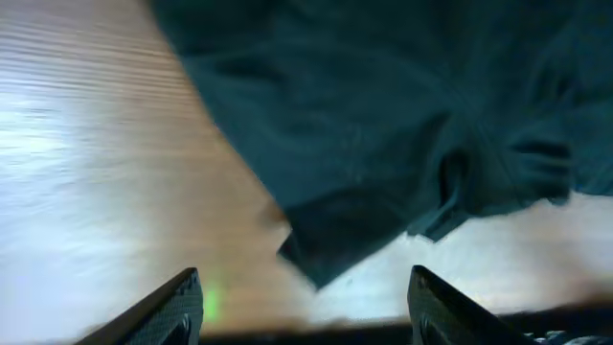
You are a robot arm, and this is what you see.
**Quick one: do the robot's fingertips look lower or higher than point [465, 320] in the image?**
Higher

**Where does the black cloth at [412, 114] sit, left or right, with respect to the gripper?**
Right

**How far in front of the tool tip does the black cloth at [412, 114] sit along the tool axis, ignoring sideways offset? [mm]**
70 mm

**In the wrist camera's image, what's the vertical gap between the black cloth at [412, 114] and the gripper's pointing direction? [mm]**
Up 33 mm

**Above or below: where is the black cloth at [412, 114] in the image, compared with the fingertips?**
Above

